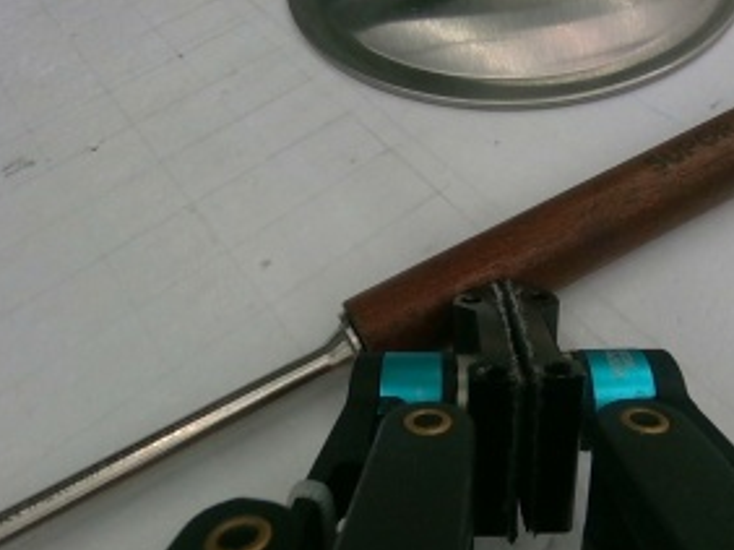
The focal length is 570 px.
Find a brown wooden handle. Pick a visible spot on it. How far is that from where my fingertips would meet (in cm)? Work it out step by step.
Where the fingertips would meet: pixel (486, 342), depth: about 11.2 cm
Brown wooden handle: pixel (589, 225), depth: about 11.3 cm
Ahead = object depth - fingertip depth = 11.3 - 11.2 = 0.1 cm
Right of the fingertips: about 2.1 cm
Down from the fingertips: about -2.3 cm
Distance = sqrt(ahead^2 + right^2 + down^2) = sqrt(0.1^2 + 2.1^2 + (-2.3)^2) = 3.1 cm
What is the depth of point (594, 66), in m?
0.15
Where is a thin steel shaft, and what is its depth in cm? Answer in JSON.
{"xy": [157, 447], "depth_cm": 10.9}
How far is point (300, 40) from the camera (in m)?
0.17
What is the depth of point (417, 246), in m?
0.13
